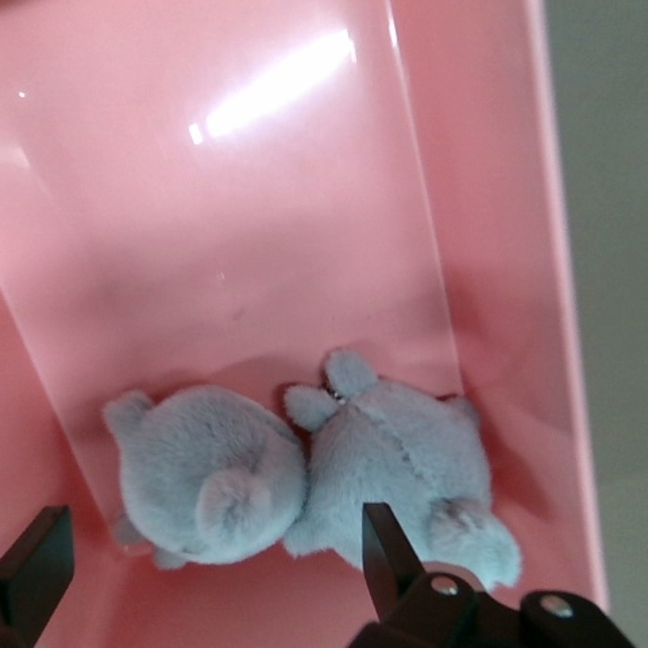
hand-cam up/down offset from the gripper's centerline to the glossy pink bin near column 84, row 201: Up 10.9cm.
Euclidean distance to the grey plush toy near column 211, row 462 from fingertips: 6.7cm.
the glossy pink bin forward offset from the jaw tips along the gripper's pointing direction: 10.4cm.
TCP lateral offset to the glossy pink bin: Left 7.0cm.
